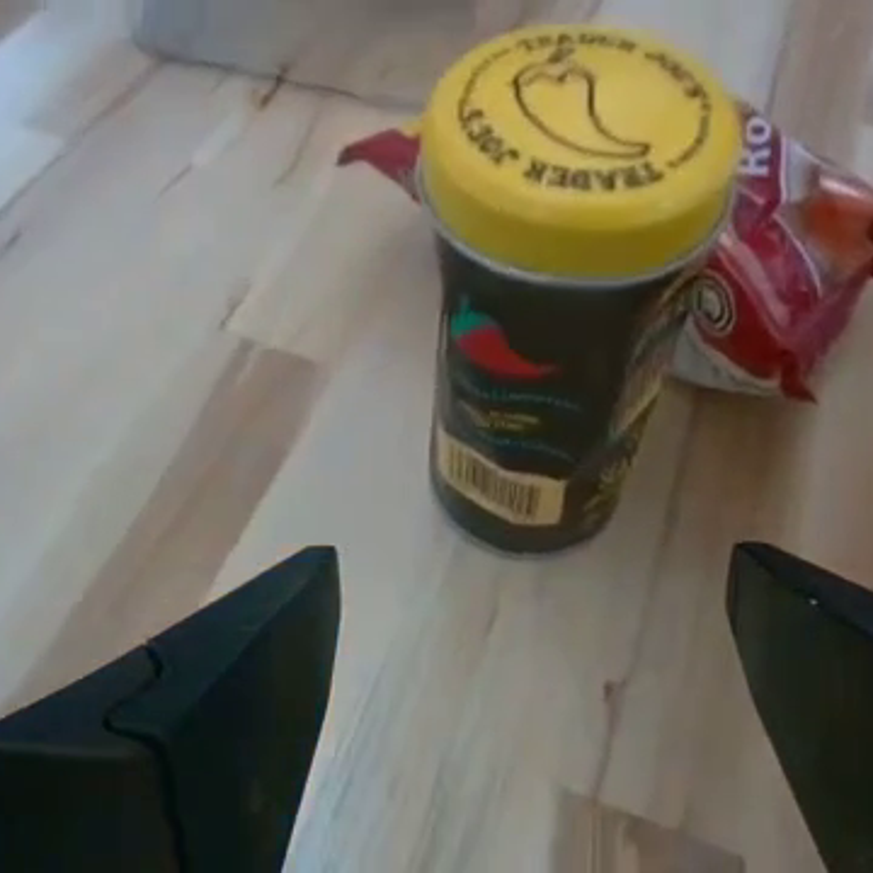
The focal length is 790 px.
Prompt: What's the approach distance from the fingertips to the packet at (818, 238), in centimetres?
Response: 11.5

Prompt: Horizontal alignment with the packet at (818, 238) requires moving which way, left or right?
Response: right

